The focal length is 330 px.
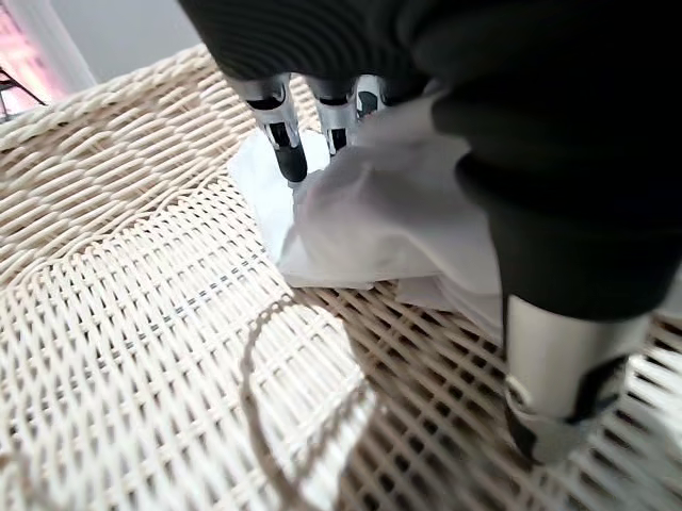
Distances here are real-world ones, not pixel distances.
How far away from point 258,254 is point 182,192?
96 mm

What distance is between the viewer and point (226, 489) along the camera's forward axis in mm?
112

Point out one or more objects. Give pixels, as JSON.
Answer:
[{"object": "bunched white cloth", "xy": [373, 213]}]

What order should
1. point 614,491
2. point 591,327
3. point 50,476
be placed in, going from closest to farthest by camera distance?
point 591,327 < point 614,491 < point 50,476

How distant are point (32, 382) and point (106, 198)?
4.63 inches

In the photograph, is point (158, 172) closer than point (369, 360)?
No

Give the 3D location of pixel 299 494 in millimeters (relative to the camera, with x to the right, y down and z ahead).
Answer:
(-15, 70, 107)

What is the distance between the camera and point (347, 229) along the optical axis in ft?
0.42

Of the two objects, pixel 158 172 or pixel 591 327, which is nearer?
pixel 591 327

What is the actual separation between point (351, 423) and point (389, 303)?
0.174 ft

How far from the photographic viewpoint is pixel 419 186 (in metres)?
0.11

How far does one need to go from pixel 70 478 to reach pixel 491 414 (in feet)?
0.50

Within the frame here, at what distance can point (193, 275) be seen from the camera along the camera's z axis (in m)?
0.18

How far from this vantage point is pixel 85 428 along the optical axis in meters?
0.13

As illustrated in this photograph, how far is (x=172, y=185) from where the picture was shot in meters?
0.23

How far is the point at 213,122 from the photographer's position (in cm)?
24.2

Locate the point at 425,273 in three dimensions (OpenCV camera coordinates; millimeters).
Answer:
(29, -1, 126)

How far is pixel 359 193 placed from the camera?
116 millimetres
